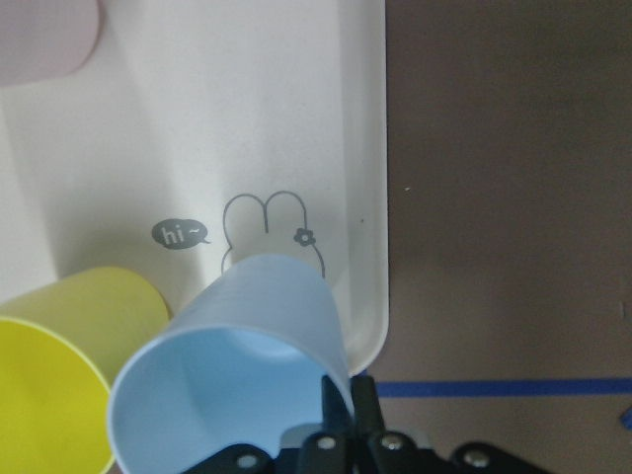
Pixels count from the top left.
Q: For this photo, is the spot at x=229, y=448 or the spot at x=355, y=286 closer to the camera?
A. the spot at x=229, y=448
B. the spot at x=355, y=286
A: A
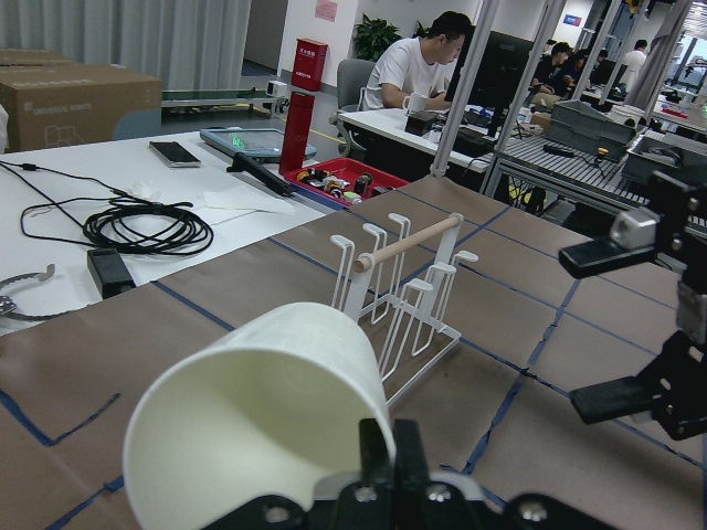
Q: For this photo, is the spot at x=267, y=457 or the spot at x=10, y=95 closer to the camera?
A. the spot at x=267, y=457
B. the spot at x=10, y=95
A: A
